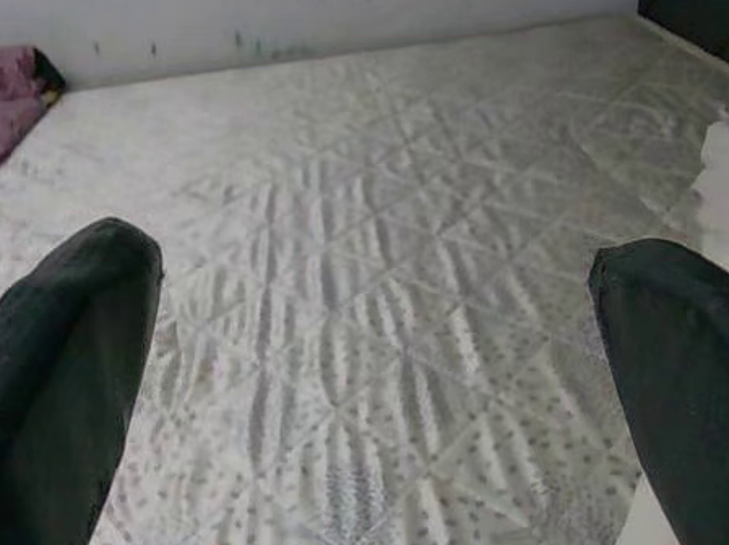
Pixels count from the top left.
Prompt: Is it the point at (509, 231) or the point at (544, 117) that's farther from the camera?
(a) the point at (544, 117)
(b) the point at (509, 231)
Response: a

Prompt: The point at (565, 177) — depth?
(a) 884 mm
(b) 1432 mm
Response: a

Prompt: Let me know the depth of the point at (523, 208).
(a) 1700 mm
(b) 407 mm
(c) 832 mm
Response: c

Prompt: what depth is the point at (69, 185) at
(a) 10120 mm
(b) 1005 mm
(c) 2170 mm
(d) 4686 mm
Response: b

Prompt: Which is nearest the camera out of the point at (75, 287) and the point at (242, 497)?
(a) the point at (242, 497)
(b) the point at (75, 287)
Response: b

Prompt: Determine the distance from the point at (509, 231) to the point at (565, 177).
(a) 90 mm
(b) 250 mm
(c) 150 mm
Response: c

